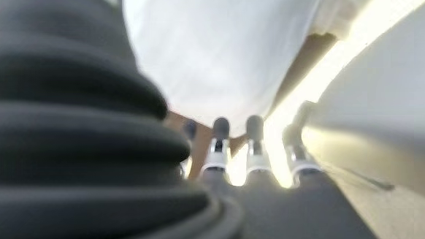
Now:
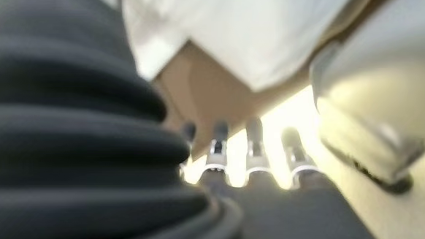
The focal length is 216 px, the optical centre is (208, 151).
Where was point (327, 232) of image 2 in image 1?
on the gripper
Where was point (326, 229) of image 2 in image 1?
on the gripper
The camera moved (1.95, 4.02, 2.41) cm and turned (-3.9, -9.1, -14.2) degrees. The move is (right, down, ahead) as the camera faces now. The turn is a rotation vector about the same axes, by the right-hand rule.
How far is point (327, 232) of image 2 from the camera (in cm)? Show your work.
Same point in image 1: it moves with the camera, so can't triangulate
Depth by eye ≈ 6.3 cm
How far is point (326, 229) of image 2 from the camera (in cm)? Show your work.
Same point in image 1: it moves with the camera, so can't triangulate
Depth by eye ≈ 6.4 cm
